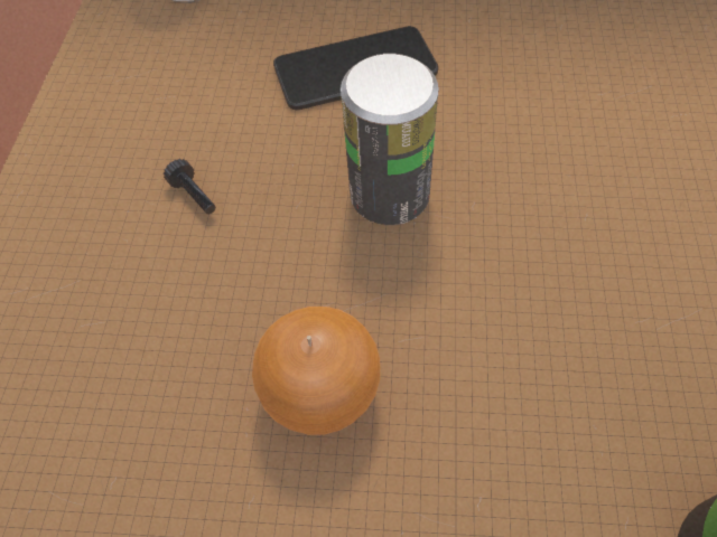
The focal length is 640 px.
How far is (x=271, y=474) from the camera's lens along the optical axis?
41.8 cm

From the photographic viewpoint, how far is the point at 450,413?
43.3 centimetres

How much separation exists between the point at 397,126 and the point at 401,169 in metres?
0.044

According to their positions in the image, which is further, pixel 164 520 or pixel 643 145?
pixel 643 145

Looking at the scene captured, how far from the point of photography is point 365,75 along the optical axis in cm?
43.4

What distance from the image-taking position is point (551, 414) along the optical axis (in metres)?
0.430

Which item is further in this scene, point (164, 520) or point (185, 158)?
point (185, 158)

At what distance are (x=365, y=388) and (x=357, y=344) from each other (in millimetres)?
28

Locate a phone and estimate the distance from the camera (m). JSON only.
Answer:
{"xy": [331, 62], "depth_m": 0.609}

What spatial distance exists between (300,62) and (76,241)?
25.9cm

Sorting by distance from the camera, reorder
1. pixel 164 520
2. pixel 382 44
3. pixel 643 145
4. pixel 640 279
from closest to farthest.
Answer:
pixel 164 520 < pixel 640 279 < pixel 643 145 < pixel 382 44

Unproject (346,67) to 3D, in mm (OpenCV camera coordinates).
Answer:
(-11, -189, 604)

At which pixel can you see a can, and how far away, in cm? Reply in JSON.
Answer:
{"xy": [389, 137], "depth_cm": 42.5}

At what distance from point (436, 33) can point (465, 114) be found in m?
0.115

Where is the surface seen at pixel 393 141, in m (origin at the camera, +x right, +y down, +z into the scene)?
(0.024, -0.085, 0.429)

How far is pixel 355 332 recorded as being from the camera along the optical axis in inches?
15.58

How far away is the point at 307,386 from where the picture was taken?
0.375 metres

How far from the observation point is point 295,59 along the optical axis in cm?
61.2

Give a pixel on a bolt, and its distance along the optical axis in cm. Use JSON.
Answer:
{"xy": [184, 179], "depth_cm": 53.0}

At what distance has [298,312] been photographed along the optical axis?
1.326 ft
